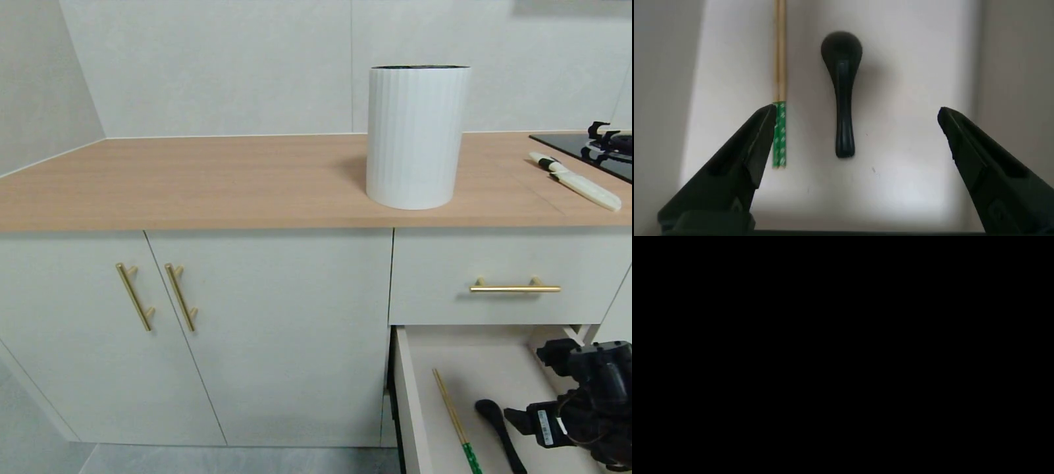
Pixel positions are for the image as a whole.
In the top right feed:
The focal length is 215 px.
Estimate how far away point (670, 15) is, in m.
0.20
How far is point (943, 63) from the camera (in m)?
0.27
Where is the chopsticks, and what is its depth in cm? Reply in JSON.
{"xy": [781, 66], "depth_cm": 25.2}
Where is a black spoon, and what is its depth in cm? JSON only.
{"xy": [842, 85], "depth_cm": 24.1}
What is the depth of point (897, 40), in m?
0.27
